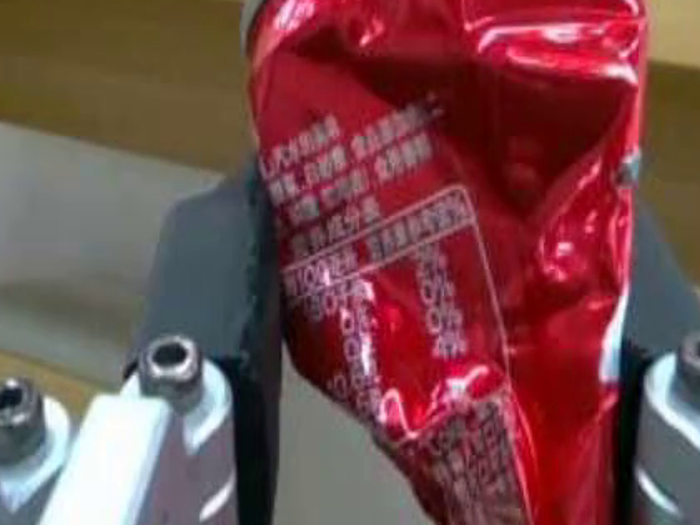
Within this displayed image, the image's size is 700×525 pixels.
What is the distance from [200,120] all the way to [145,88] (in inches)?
3.47

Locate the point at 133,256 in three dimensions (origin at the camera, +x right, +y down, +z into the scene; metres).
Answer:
(-0.317, -0.007, 1.180)

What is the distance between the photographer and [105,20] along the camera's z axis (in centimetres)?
107.4

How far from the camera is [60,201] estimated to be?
4.033ft

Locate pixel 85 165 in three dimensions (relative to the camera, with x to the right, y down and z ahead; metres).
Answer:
(-0.399, -0.111, 1.207)

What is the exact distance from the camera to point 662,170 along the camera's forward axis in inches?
33.16

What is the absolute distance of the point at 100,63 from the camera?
3.554ft

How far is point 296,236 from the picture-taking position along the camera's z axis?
0.109m

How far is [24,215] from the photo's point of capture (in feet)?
4.108

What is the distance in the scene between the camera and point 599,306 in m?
0.096

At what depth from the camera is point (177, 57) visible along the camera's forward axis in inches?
41.16

